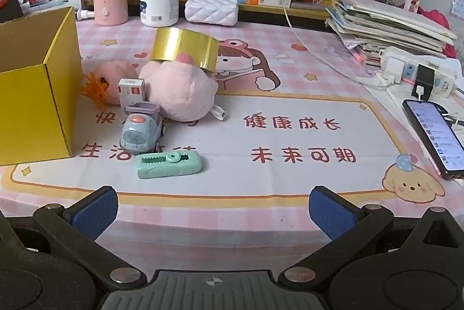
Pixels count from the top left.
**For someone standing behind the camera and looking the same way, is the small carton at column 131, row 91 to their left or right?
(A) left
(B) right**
A

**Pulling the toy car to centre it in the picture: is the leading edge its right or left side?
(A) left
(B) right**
B

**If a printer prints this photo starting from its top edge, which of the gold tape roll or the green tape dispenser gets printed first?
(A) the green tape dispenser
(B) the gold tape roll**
B

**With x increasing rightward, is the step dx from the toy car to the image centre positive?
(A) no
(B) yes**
B

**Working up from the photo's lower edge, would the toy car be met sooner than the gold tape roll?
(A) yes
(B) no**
A

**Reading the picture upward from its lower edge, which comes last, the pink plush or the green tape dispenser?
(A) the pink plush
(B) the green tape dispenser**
A

